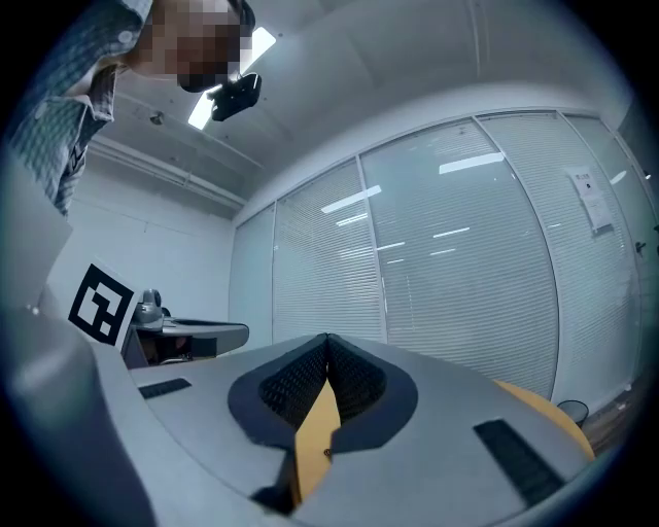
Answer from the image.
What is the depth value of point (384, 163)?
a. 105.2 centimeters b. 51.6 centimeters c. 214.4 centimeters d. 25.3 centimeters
a
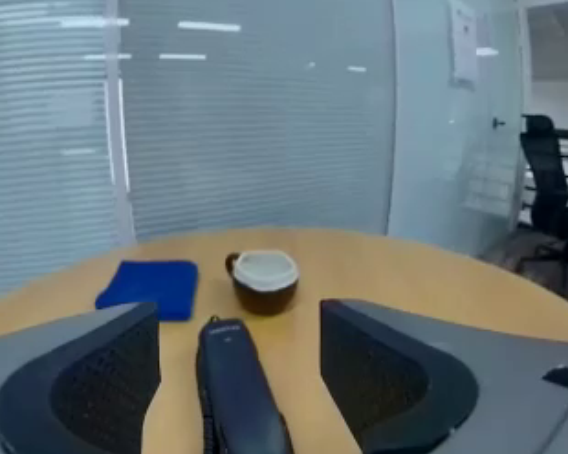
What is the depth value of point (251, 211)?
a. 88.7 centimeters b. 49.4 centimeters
a
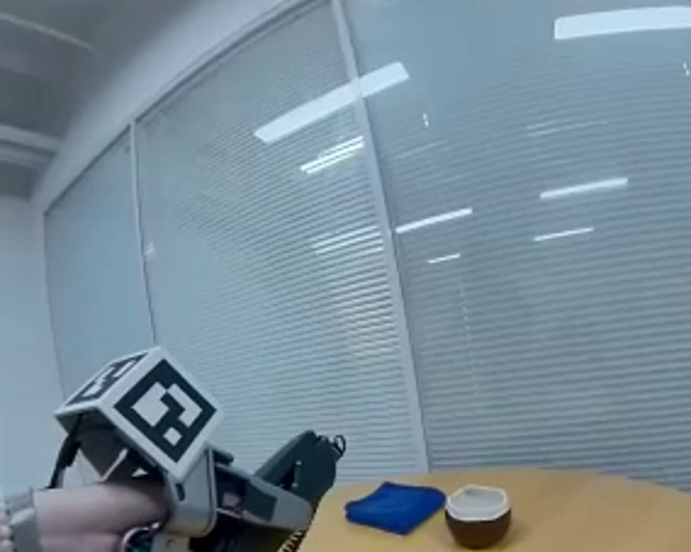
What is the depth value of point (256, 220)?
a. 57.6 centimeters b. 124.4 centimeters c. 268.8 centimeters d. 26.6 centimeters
b
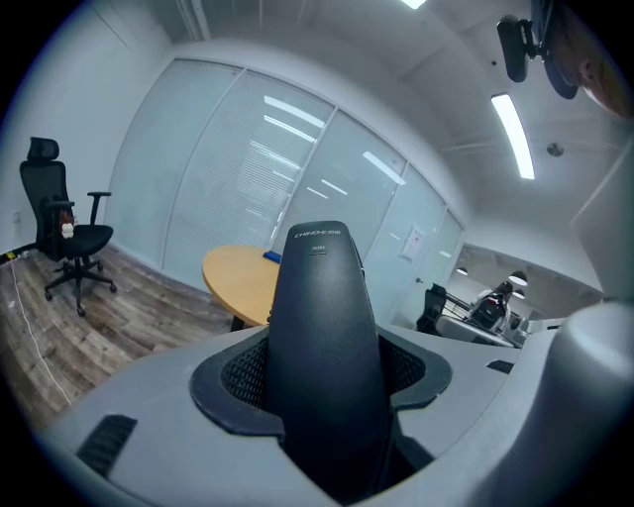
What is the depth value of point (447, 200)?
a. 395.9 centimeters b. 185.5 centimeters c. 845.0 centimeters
b
